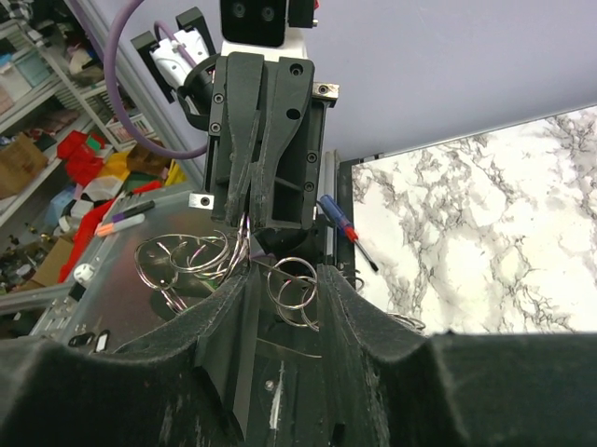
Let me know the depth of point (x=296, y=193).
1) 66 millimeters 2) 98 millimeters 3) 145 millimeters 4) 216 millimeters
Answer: 4)
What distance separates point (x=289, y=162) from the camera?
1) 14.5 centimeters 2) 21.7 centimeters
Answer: 2)
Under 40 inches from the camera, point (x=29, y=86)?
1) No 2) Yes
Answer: 1)
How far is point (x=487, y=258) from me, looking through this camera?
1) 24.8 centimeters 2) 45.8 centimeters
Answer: 2)
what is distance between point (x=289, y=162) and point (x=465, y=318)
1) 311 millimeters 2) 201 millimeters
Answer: 1)
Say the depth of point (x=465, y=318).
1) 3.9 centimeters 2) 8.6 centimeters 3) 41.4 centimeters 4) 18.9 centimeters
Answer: 3)
